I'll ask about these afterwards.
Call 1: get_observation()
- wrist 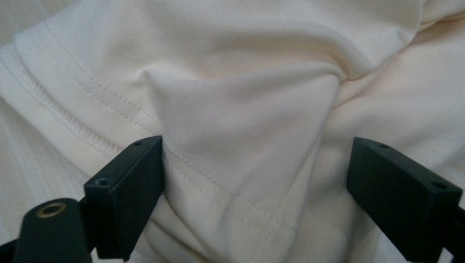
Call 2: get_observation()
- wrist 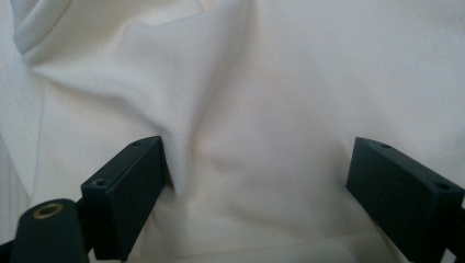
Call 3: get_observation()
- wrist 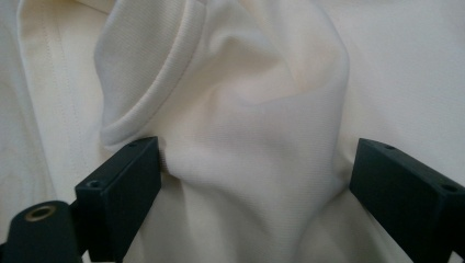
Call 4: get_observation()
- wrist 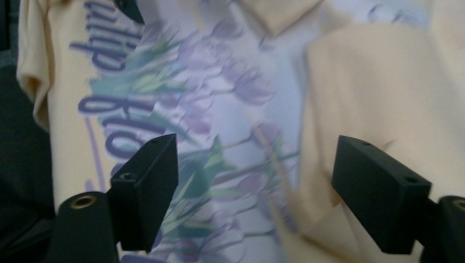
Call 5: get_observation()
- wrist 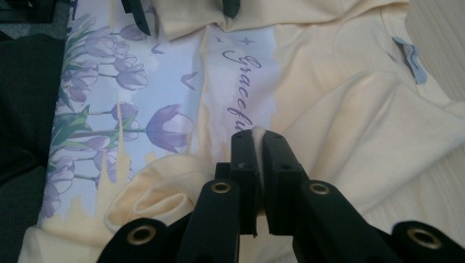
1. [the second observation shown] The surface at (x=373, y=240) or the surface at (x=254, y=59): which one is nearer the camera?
It's the surface at (x=373, y=240).
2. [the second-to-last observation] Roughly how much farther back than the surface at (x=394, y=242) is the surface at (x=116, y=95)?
7.0 centimetres more distance.
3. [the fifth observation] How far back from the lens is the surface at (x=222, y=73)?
Roughly 19.0 centimetres from the viewpoint.
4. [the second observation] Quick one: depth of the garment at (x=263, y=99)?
I'd estimate 12.3 centimetres.
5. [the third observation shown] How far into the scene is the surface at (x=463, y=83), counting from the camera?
Roughly 13.1 centimetres from the viewpoint.
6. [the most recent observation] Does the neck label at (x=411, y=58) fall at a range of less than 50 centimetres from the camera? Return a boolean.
True
